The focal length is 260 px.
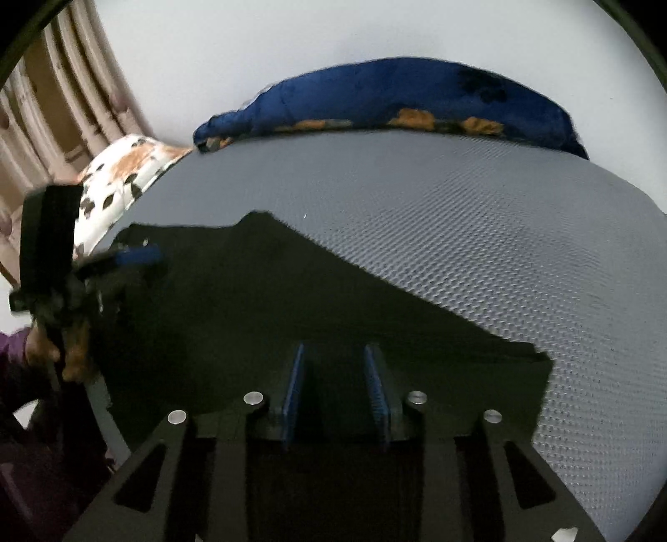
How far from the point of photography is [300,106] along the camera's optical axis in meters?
0.353

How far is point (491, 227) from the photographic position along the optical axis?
0.161 m

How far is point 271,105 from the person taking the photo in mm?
369

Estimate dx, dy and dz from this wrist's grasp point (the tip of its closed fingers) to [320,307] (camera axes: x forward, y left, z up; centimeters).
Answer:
(2.5, 0.8, 2.1)

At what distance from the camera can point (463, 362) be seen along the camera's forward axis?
112mm

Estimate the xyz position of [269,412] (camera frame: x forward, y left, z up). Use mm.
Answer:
(76, 21, -43)

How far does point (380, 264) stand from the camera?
0.541ft

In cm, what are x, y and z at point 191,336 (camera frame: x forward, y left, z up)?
(16.3, 10.1, -3.9)

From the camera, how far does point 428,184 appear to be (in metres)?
0.209

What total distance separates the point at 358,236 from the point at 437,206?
70mm

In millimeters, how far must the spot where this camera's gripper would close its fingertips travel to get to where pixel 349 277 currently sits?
54

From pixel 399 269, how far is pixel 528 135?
11.67 inches

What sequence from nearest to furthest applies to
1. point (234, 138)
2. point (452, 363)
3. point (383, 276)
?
point (452, 363) < point (383, 276) < point (234, 138)

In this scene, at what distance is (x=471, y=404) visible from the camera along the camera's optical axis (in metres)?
0.096

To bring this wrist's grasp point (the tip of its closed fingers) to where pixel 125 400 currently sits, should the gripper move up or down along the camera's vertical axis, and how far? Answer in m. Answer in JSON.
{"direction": "down", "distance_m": 0.051}

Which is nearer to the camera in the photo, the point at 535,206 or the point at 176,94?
the point at 535,206

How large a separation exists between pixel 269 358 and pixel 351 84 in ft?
1.208

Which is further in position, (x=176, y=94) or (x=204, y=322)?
(x=176, y=94)

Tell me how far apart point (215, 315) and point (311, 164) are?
0.211 metres

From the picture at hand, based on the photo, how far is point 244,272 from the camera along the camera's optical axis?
0.623 feet

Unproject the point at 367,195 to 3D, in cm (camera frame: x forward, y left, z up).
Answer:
(21.7, -3.1, 7.6)

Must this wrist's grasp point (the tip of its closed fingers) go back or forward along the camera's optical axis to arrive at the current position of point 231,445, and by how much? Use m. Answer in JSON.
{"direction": "back", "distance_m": 0.071}

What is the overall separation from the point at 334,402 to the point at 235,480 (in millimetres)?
76

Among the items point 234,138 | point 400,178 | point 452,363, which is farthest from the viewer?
point 234,138

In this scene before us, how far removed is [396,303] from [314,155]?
247 millimetres

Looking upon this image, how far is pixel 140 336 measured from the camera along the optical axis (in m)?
0.171

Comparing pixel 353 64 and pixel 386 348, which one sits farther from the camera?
pixel 353 64
